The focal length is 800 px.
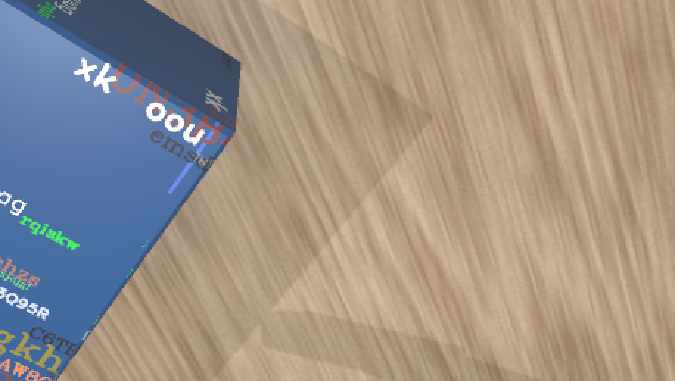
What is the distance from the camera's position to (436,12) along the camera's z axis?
0.461 feet

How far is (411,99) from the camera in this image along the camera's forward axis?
0.15 meters

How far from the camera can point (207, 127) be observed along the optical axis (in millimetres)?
113

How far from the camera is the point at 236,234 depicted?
159 millimetres

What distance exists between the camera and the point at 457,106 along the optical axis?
14.9cm

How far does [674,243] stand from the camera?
16.8 cm

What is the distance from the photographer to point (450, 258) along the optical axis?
0.17m

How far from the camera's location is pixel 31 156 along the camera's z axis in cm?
11.3

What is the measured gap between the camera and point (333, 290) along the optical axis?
16.7 centimetres
